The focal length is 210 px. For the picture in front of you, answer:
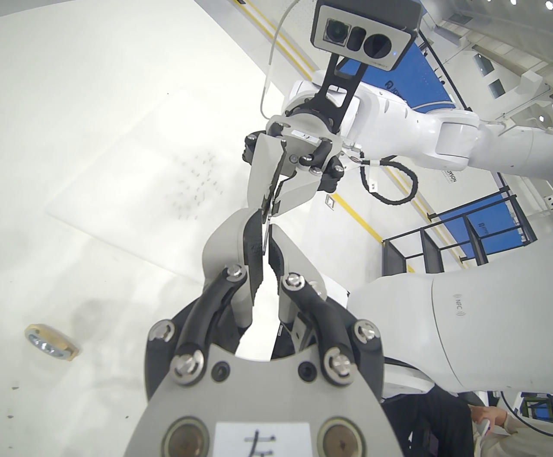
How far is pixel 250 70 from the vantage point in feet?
1.780

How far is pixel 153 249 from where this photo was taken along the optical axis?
26.0 cm

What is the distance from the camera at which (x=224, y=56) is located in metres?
0.491

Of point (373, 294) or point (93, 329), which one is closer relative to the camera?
point (93, 329)

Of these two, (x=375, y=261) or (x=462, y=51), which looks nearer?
(x=375, y=261)

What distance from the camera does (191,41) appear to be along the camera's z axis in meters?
0.431

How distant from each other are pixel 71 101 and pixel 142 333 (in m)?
0.309

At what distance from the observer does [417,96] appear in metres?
2.371

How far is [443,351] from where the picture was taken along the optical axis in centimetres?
32.5

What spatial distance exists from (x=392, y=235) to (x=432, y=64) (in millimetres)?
1998

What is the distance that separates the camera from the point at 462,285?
343mm

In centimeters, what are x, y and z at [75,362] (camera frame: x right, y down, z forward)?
(-18.7, 12.9, 18.3)

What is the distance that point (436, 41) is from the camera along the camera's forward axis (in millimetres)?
2373

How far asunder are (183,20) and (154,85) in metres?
0.256

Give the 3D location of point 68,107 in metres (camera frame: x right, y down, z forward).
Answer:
(-0.259, -0.157, 0.245)

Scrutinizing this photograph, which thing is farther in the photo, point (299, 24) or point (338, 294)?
point (299, 24)

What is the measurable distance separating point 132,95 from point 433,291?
2.025 ft
